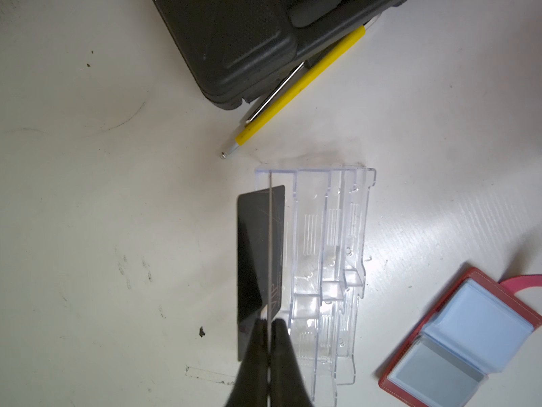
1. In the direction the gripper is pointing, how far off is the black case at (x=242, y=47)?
Roughly 0.107 meters
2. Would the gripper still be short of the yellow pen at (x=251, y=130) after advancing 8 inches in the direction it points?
No
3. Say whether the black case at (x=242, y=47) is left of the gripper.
Yes
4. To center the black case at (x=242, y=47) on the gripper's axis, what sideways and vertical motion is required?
Left by 0.017 meters, up by 0.105 meters
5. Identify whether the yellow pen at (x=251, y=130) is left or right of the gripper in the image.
Left
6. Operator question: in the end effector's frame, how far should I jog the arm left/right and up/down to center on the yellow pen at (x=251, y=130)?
Left by 0.017 meters, up by 0.050 meters
